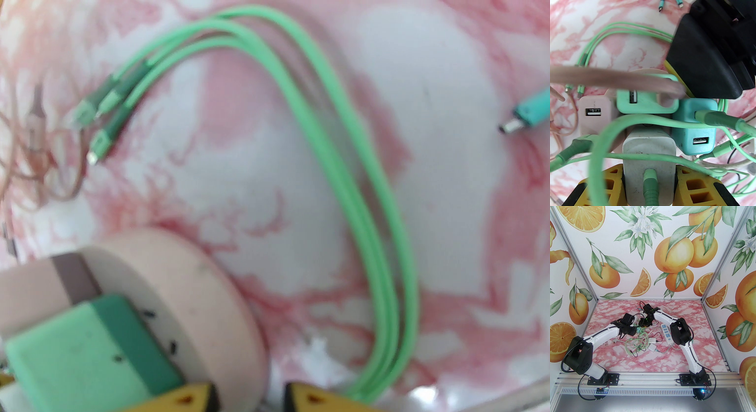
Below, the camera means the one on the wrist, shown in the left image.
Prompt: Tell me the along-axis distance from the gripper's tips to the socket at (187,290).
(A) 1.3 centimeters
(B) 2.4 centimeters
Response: (B)

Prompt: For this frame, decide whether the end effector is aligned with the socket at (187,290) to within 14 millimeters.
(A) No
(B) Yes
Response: (A)

